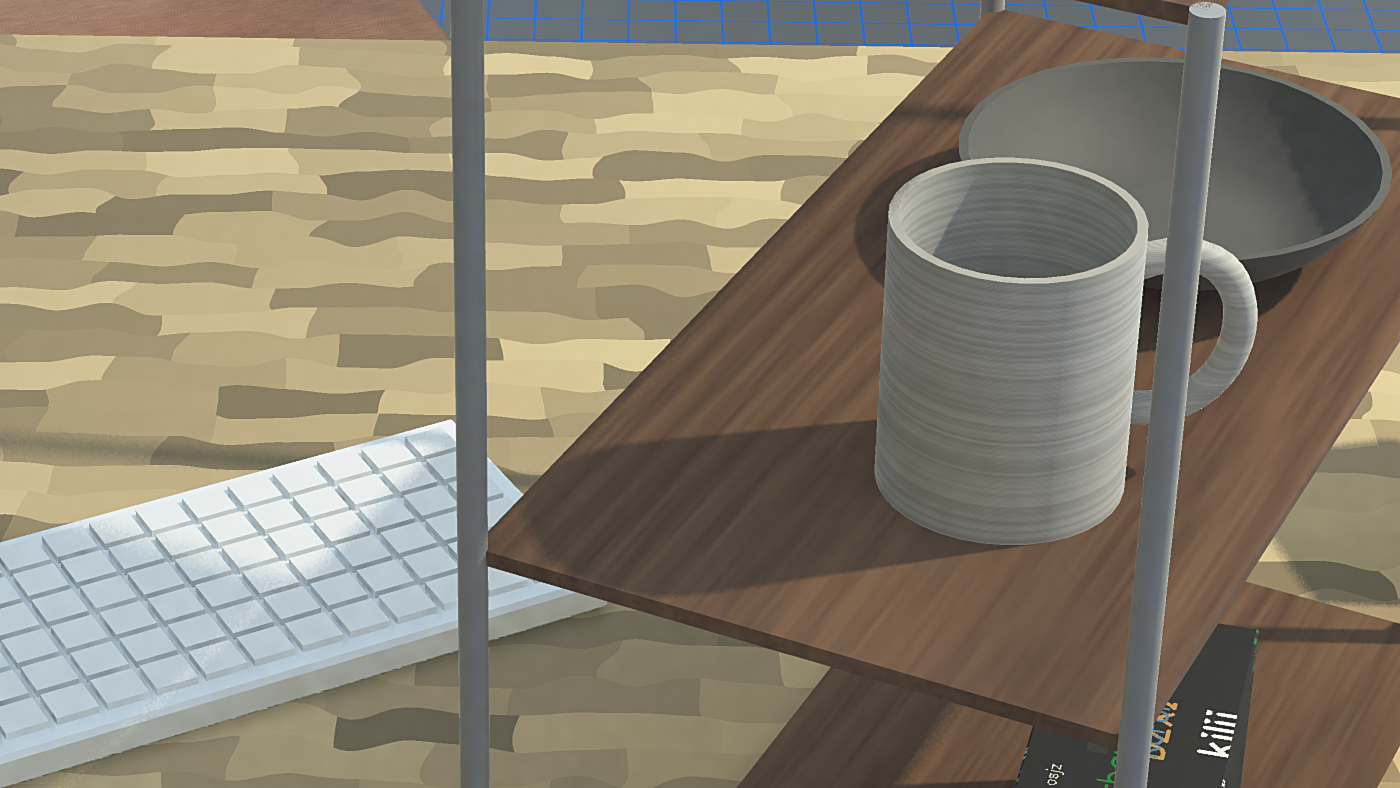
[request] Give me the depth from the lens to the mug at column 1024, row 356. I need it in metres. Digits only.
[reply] 1.08
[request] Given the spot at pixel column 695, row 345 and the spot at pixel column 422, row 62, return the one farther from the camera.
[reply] spot at pixel column 422, row 62
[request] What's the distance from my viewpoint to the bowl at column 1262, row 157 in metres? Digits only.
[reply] 1.30
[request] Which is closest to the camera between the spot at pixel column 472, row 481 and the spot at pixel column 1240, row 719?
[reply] spot at pixel column 472, row 481
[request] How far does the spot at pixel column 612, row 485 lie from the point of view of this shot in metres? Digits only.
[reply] 1.14
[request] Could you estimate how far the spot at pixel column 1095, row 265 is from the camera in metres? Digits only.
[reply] 1.14
